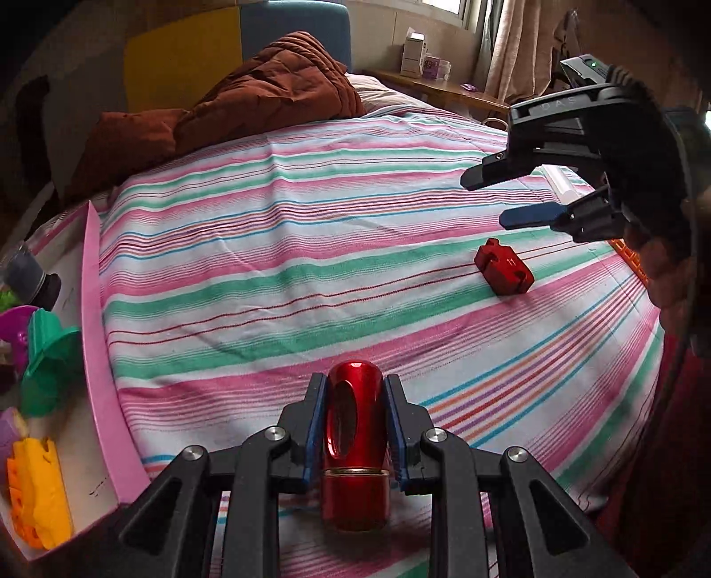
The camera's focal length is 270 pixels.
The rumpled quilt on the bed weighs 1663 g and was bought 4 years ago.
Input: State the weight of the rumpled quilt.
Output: The rumpled quilt weighs 1663 g.
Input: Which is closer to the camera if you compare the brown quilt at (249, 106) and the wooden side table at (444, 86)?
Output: the brown quilt
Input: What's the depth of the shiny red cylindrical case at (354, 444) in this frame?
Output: 8.7 centimetres
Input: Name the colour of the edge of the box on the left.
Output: The edge of the box is pink.
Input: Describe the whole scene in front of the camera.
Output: A black gripper holds a shiny red cylindrical object over a bed covered with a striped sheet, while a second gripper reaches in from the right near a small red object. A pink-edged box of colourful items sits on the left, and a rumpled reddish-brown quilt lies towards the head of the bed. A wooden table with small boxes and a curtain are in the background.
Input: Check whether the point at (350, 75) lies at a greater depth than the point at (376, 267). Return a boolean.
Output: true
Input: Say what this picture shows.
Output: The picture shows two black grippers over a bed with a striped sheet, one of them holding a shiny red cylindrical object.
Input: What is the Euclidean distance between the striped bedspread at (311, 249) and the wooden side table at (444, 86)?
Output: 102.0 centimetres
